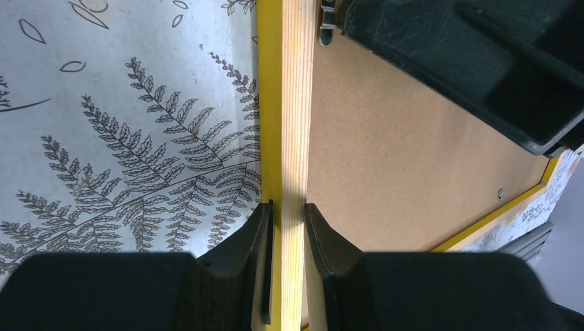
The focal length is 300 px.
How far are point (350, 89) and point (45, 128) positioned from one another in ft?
0.417

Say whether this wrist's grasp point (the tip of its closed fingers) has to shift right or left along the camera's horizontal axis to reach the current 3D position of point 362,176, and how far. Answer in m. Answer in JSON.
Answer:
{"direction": "right", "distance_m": 0.046}

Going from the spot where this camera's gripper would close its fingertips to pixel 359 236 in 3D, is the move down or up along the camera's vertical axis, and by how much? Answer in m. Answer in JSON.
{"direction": "down", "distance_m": 0.030}

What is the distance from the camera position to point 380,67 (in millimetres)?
158

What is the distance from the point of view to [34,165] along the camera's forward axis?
0.097 metres

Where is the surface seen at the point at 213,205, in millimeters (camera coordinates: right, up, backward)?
(-38, -17, -141)

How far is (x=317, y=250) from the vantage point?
84 mm

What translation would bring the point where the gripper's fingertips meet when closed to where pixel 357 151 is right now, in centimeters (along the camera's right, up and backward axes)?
(4.0, 2.9, -2.5)

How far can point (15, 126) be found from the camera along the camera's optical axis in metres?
0.091

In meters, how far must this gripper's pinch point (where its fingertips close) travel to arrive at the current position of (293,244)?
0.022

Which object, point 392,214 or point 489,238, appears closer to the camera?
point 392,214

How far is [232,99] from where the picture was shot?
0.126 metres

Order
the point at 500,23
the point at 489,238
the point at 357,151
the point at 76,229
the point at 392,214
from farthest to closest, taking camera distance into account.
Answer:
1. the point at 489,238
2. the point at 392,214
3. the point at 357,151
4. the point at 76,229
5. the point at 500,23

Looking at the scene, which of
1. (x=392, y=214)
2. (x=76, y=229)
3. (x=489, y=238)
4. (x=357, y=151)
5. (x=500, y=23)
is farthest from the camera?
(x=489, y=238)

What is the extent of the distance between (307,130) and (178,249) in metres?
0.082

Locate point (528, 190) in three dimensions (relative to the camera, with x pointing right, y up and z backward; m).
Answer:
(0.311, -0.029, -0.388)

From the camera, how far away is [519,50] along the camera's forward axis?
8.8cm

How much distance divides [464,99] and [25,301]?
11.5 centimetres

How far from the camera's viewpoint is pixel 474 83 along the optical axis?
0.095 m

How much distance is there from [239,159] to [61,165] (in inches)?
2.63

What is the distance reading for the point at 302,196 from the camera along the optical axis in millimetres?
146

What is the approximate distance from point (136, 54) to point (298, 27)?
0.193 ft

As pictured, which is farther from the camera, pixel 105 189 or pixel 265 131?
pixel 265 131

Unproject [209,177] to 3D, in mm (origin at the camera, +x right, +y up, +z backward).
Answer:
(-38, -4, -134)

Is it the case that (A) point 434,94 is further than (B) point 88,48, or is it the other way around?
(A) point 434,94

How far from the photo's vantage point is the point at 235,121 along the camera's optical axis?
0.429ft
